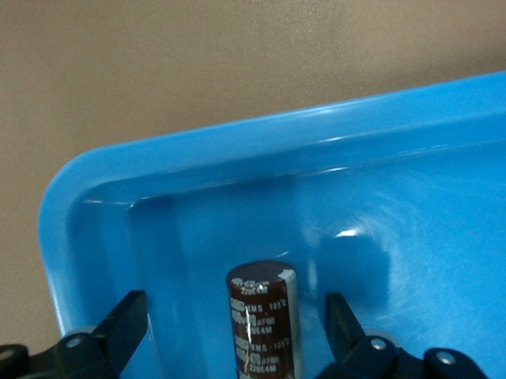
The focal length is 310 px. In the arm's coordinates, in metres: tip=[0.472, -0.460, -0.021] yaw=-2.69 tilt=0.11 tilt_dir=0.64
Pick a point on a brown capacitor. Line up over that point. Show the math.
Brown capacitor: at (264, 319)
Going straight down, the gripper lands at: (236, 308)
Offset right in the image ≈ 0.019 m
Offset up in the image ≈ 0.018 m (measured in the arm's xy plane; from this camera angle, the point appears below the landing spot)
Image right, in the arm's axes = (cos(yaw), sin(yaw)) = (cos(-2.69), sin(-2.69)) = (-0.900, -0.436)
Image up, in the arm's axes = (-sin(yaw), cos(yaw)) = (0.436, -0.900)
Move = offset right × image right + offset up × image up = 0.019 × (-0.900, -0.436) + 0.018 × (0.436, -0.900) = (-0.009, -0.024) m
Target = tip + move = (0.472, -0.460) + (-0.009, -0.024) = (0.463, -0.484) m
Distance to move = √((-0.009)² + (-0.024)²) = 0.026 m
Lined up before the move (within 0.02 m)? 0.026 ≥ 0.02, so no
